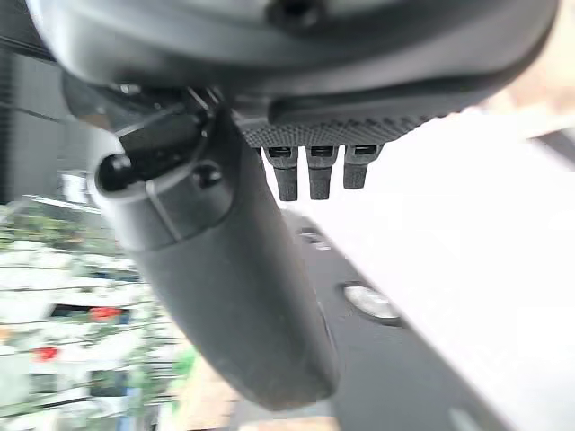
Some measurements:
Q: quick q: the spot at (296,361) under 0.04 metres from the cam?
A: Nope.
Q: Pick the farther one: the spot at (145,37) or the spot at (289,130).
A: The spot at (289,130).
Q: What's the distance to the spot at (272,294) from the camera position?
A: 0.060 metres.
